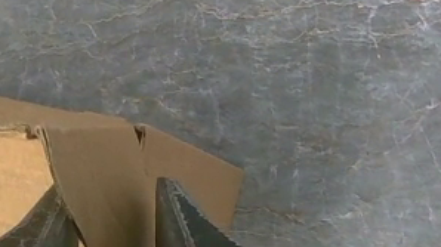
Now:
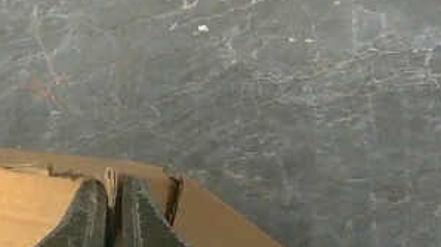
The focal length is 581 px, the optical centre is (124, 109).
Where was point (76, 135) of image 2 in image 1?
[5, 45]
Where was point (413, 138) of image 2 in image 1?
[344, 93]
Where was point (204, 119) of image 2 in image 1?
[143, 46]
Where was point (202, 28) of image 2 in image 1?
out of view
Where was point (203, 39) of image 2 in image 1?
out of view
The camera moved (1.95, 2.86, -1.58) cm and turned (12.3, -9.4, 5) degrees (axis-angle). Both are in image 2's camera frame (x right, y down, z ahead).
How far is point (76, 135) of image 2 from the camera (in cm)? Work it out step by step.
Same point in image 1: (5, 45)
Lens distortion: small
Without the rotation = (5, 45) rotated by (-12.3, 9.4, -5) degrees = (103, 177)
Disparity in y = 177 − 135 = 42 px
Pixels from centre = 177 − 109 = 68 px
Depth = (focal length × move down − pixels from centre × move ahead) ÷ disparity = (581 × 2.86 − 68 × (-1.58)) ÷ 42 = (1661.66 − (-107.44)) ÷ 42 = 1769.1 ÷ 42 = 42.1 cm
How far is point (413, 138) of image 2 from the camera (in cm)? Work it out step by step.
Same point in image 1: (344, 93)
Lens distortion: small
Without the rotation = (344, 93) rotated by (-12.3, 9.4, -5) degrees = (469, 197)
Disparity in y = 197 − 138 = 59 px
Pixels from centre = 197 − 109 = 88 px
Depth = (focal length × move down − pixels from centre × move ahead) ÷ disparity = (581 × 2.86 − 88 × (-1.58)) ÷ 59 = (1661.66 − (-139.04)) ÷ 59 = 1800.7 ÷ 59 = 30.5 cm
